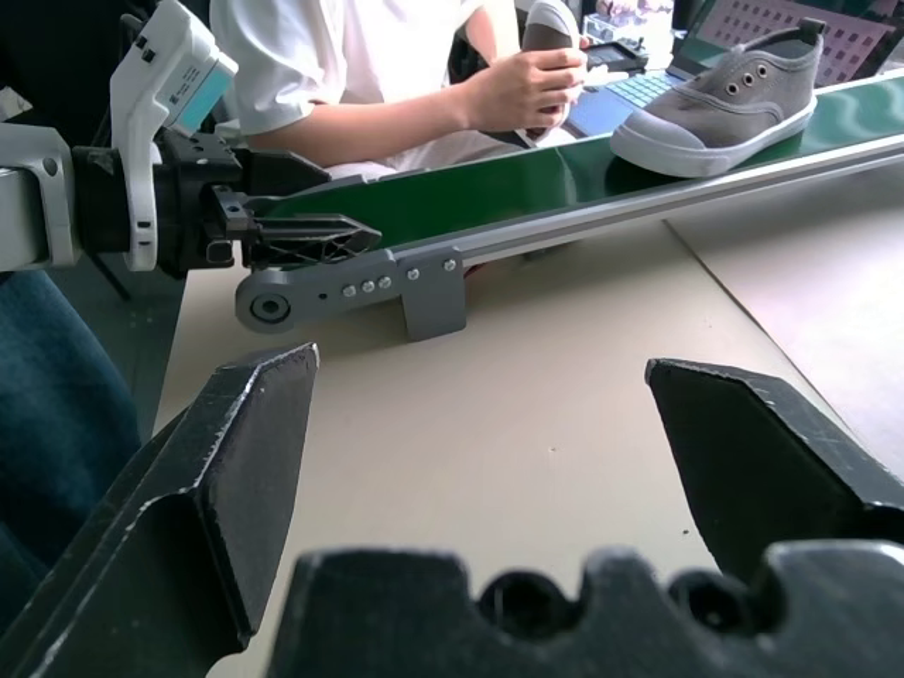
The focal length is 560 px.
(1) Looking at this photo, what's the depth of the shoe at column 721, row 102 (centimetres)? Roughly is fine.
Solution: 33
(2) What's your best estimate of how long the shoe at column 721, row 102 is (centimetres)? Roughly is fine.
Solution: 13
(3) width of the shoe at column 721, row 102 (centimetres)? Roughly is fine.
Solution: 6
